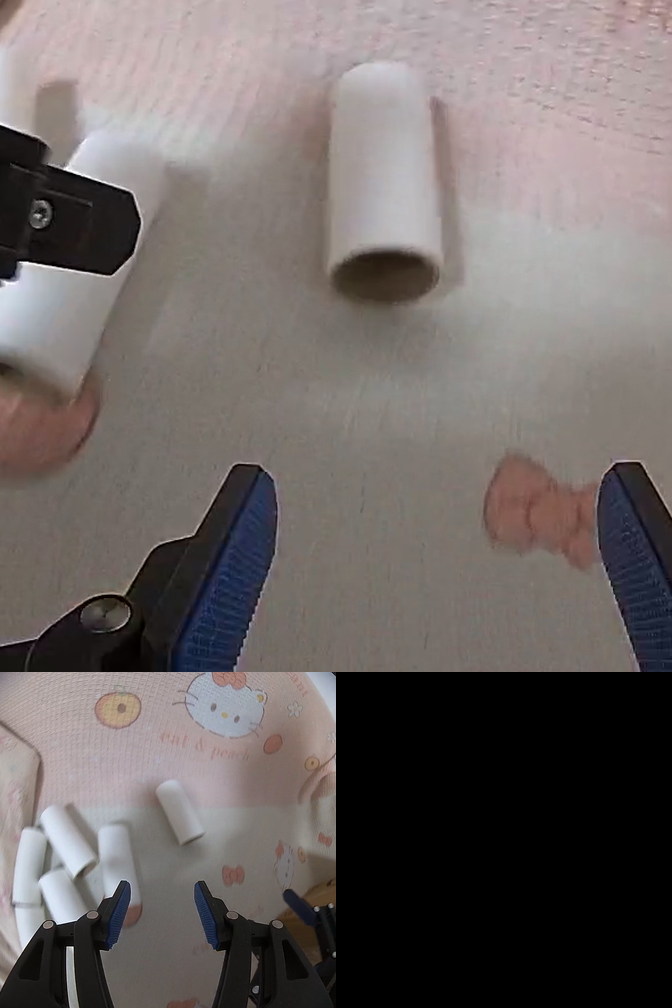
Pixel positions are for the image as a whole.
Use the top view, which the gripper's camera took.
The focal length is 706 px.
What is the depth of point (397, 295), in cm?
32.0
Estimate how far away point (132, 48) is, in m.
0.346
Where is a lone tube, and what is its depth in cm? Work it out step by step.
Position in the image: (382, 192)
Endpoints: (326, 182), (441, 182)
Size in the image = 441 − 326 = 115 px
Real size ≈ 5.2 cm
Distance from the camera = focal length × real size ÷ size in the image = 706 × 5.2 ÷ 115 = 31.9 cm
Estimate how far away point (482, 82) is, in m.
0.355
